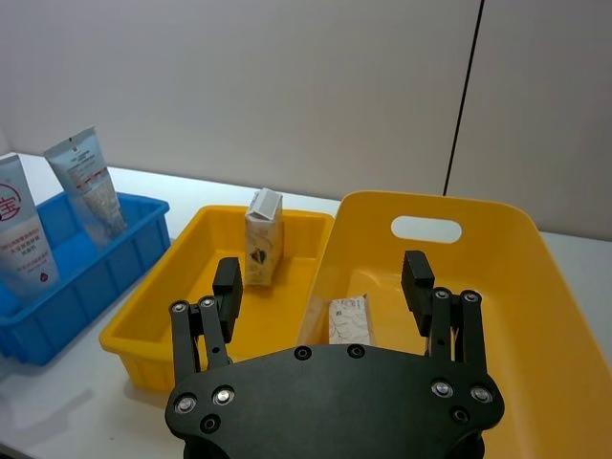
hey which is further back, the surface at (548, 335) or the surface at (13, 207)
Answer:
Looks like the surface at (13, 207).
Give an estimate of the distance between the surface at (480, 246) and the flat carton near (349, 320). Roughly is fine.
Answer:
The distance is about 21 cm.
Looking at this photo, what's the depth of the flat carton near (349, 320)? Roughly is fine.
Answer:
34 cm, roughly.
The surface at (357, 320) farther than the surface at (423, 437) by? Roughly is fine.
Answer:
Estimated 25 cm.
